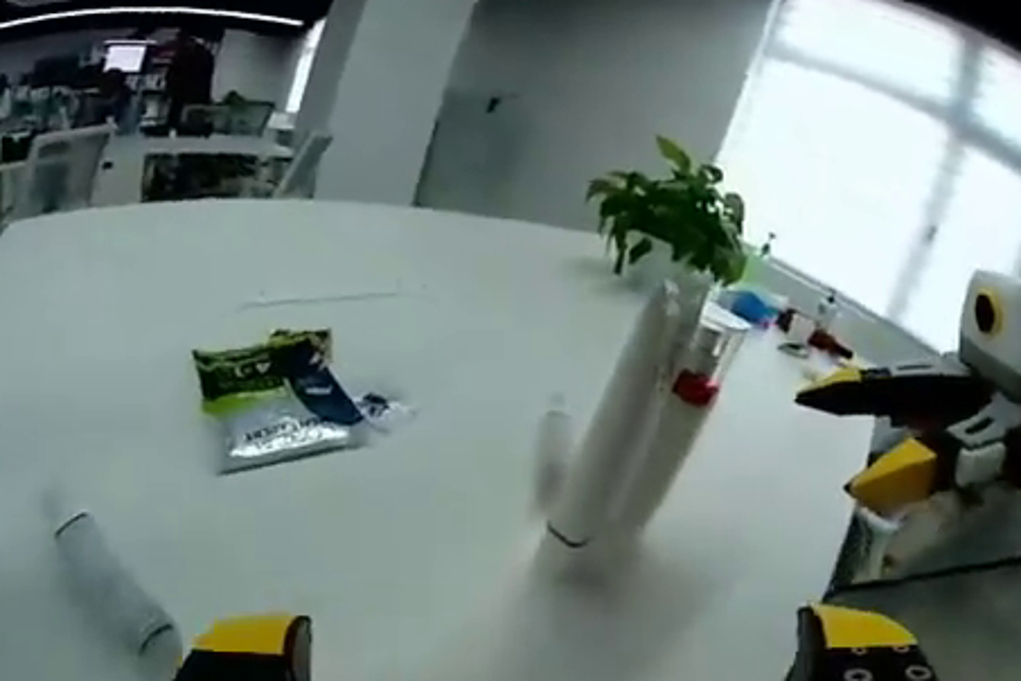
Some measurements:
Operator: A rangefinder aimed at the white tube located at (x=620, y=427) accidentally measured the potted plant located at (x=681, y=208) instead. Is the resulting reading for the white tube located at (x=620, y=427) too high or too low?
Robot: Too high
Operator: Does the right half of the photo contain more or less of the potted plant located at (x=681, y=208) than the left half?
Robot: More
